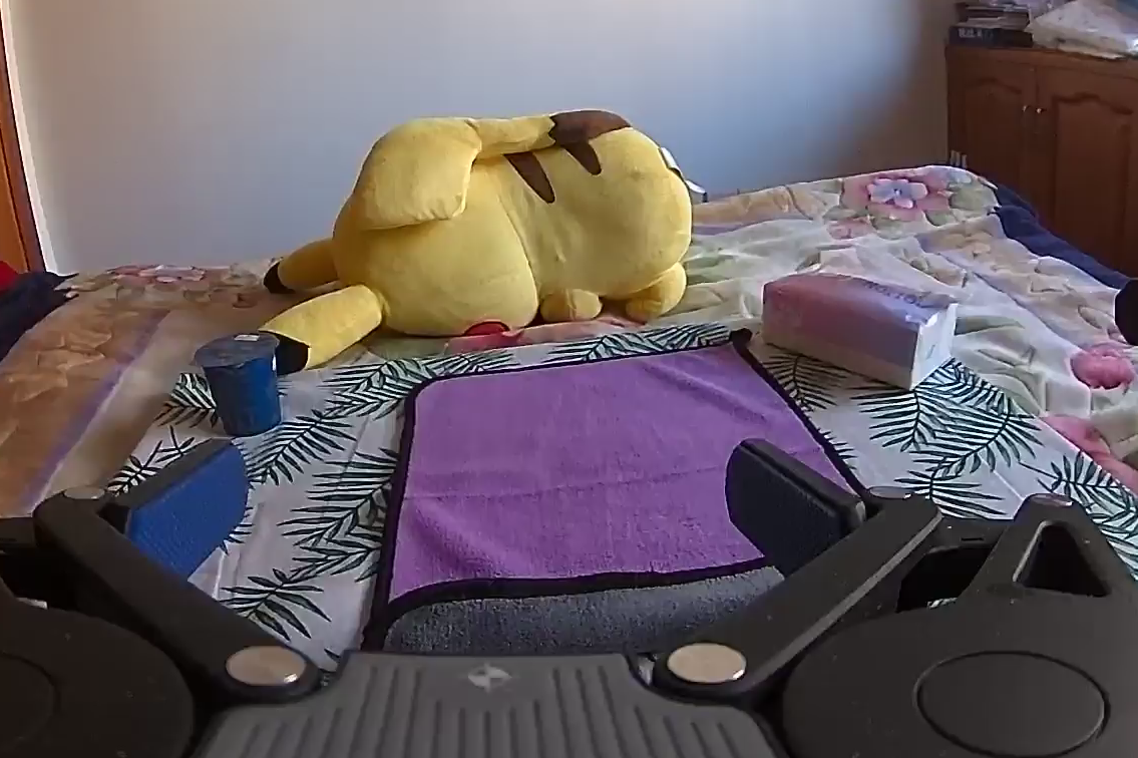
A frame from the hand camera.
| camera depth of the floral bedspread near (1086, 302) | 24.6 in. |
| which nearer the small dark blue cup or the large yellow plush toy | The small dark blue cup. |
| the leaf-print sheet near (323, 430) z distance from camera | 21.6 in. |
